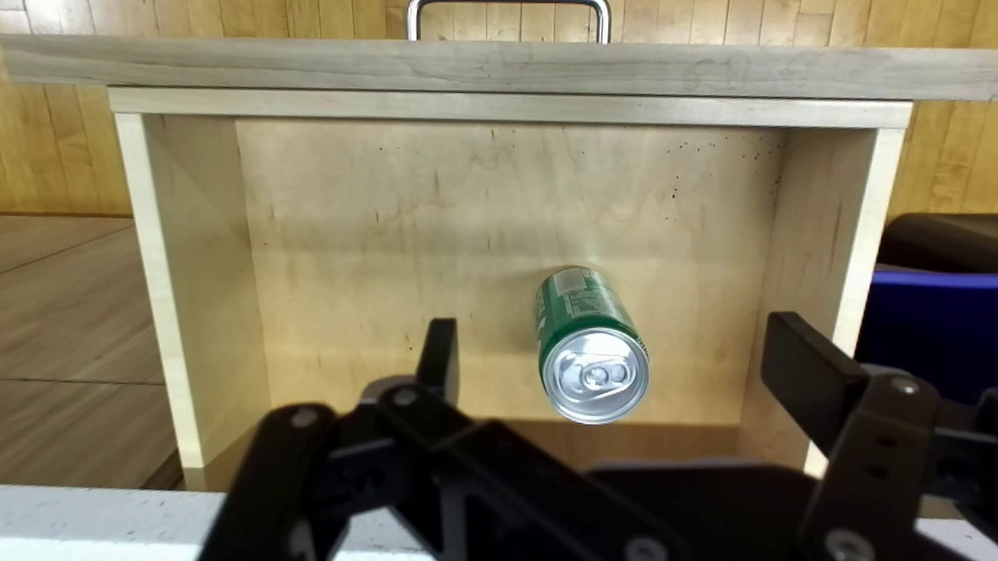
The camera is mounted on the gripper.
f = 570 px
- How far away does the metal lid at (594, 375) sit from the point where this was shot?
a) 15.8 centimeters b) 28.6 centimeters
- b
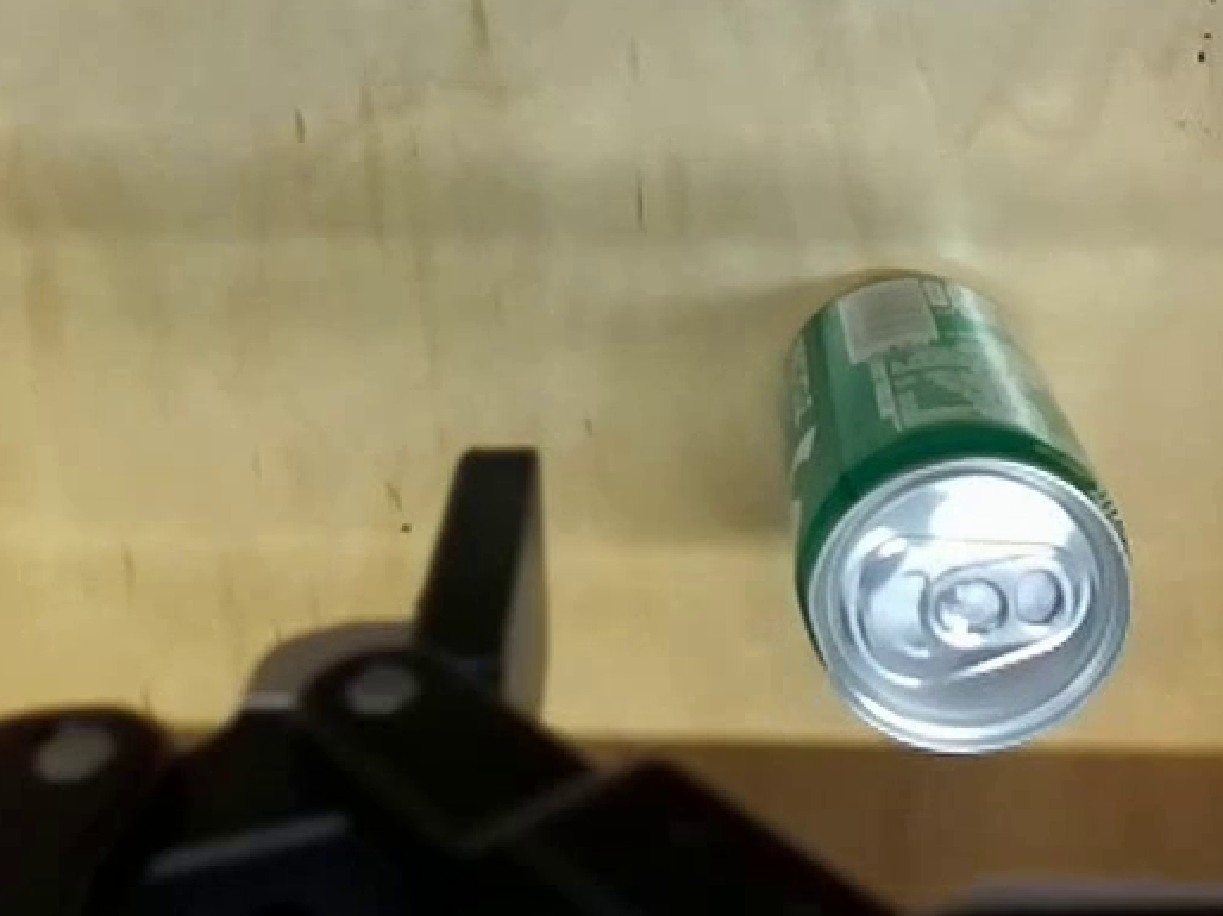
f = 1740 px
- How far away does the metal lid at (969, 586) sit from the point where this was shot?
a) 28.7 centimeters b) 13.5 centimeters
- a
